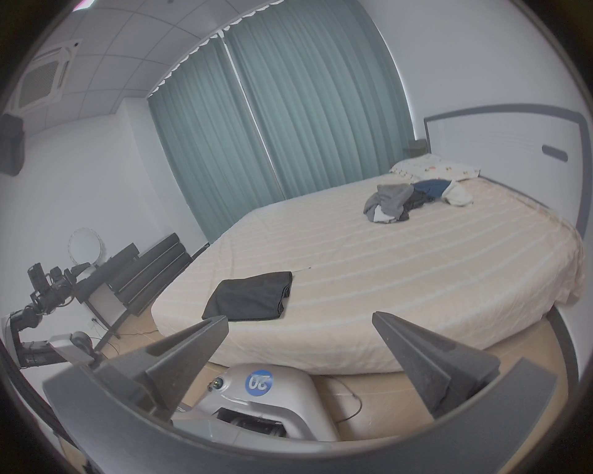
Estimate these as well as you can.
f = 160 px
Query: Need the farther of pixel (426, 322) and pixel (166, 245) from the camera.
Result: pixel (166, 245)
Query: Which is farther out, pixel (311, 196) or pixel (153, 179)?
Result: pixel (153, 179)
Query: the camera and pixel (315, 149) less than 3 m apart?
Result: yes
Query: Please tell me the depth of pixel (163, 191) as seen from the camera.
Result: 1.92 m
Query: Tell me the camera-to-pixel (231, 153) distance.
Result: 1.84 m
